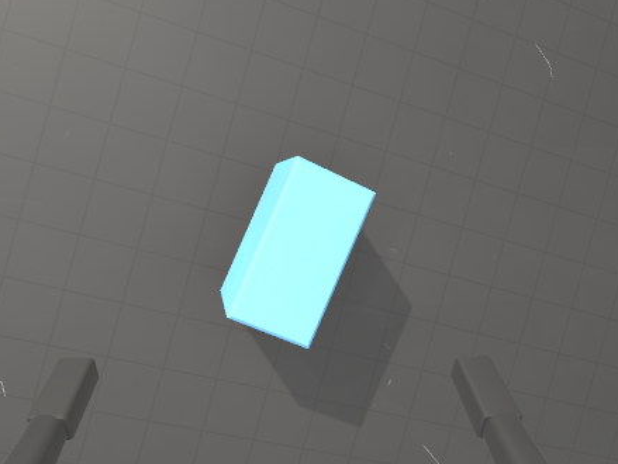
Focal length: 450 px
**Question:** Is the gap between the camera and the block at pixel (294, 250) smaller than 6 centimetres?
**Answer:** No.

**Question:** When you look at this photo, can you tell me which of the two, the spot at (494, 110) or the spot at (107, 182), is positioned farther away from the camera that took it?
**Answer:** spot at (494, 110)

**Question:** Tell me how far it is between the spot at (107, 182) and the block at pixel (294, 250). Give it in cm. A rough figure will do.
**Answer:** 9

**Question:** For the spot at (337, 204) and the spot at (607, 404), which is farther from the camera?
**Answer:** spot at (607, 404)

**Question:** Camera-to-spot at (393, 146) range (cm)? A rough figure will do.
**Answer:** 21

**Question:** From the camera, how far is the spot at (100, 68) (cm)? A rough figure will do.
**Answer:** 17

**Question:** Need depth of the spot at (449, 52) from the camera. Give it in cm. A rough figure will do.
**Answer:** 21

**Question:** So how far is the spot at (393, 146) from the spot at (337, 204) (cm)? A rough figure will do.
**Answer:** 7

